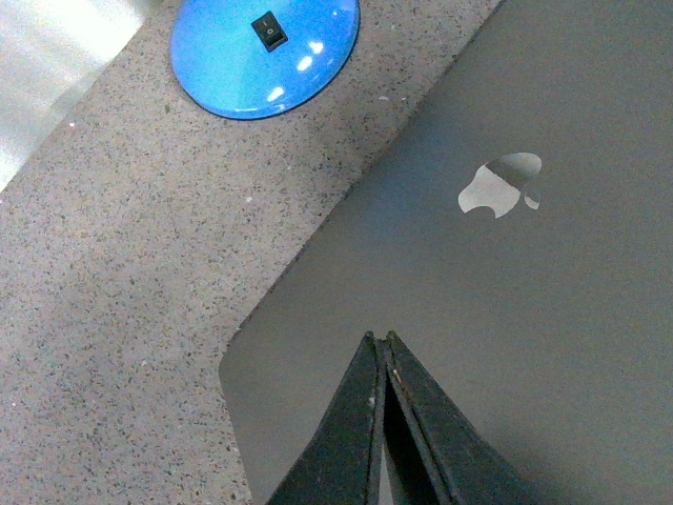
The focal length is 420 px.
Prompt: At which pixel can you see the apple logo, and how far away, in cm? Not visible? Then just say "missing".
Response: (500,189), 23.0 centimetres

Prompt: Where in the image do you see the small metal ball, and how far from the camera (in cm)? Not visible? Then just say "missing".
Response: missing

